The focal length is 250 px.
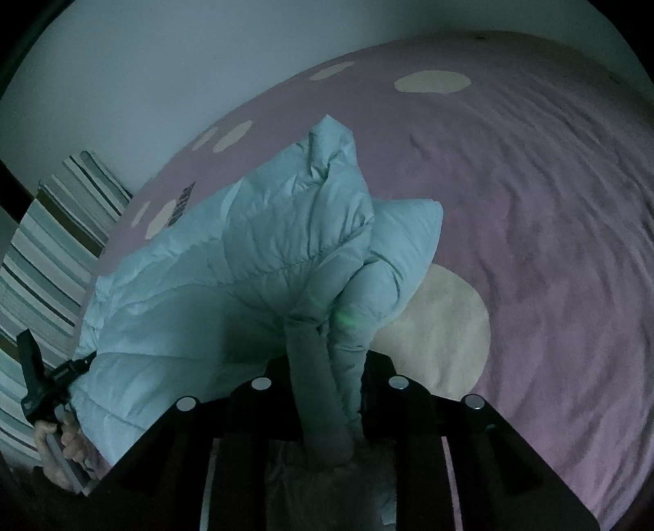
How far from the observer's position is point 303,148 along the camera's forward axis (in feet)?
0.565

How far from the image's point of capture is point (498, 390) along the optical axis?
83 millimetres

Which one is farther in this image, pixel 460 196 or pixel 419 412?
pixel 460 196

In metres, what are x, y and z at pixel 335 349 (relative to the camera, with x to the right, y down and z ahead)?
(0.003, 0.030, 0.102)

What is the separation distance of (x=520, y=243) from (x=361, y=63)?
1.606 feet

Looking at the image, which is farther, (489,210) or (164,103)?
(164,103)

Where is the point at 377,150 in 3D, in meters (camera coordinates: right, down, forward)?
(0.042, -0.111, 0.197)

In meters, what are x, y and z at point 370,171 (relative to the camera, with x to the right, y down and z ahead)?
(0.033, -0.084, 0.186)

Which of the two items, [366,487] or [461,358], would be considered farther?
[461,358]

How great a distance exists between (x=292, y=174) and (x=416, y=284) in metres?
0.118

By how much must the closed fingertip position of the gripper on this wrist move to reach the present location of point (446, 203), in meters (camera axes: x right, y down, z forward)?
(0.074, -0.084, 0.013)

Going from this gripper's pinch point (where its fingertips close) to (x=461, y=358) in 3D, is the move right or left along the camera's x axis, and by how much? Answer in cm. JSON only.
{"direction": "right", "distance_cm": 5.8}

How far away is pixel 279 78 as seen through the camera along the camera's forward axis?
1.780 feet

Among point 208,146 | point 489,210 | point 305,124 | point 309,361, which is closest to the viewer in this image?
point 309,361

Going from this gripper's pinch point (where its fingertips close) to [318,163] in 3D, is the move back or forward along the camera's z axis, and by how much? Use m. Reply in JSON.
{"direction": "forward", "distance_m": 0.032}

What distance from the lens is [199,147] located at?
56.3 centimetres

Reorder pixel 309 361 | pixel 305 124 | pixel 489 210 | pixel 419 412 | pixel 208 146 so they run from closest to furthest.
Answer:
pixel 419 412, pixel 309 361, pixel 489 210, pixel 305 124, pixel 208 146

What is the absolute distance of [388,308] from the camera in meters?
0.116

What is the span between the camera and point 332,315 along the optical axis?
0.362ft

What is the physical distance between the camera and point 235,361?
152mm

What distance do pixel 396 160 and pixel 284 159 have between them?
0.288ft

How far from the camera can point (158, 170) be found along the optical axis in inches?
32.22

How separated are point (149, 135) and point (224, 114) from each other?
35.3 cm

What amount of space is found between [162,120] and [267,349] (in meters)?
0.957

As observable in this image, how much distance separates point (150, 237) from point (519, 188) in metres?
0.539

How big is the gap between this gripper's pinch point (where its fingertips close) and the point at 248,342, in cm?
5.7

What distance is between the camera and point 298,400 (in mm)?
78
